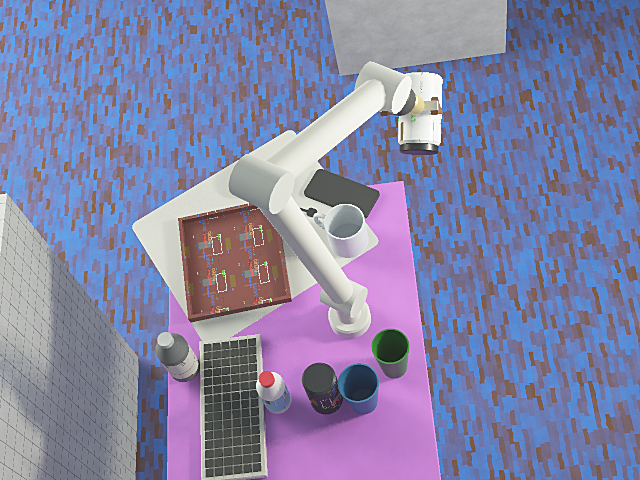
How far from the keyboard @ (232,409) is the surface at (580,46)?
Around 6.5 ft
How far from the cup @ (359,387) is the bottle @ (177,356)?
Around 1.2 ft
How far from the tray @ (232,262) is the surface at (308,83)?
Around 4.6 ft
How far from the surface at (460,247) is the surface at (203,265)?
Around 3.6 ft
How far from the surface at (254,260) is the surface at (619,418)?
Around 3.9 ft
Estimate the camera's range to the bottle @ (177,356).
Around 6.4 ft
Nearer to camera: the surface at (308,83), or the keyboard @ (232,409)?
The keyboard @ (232,409)
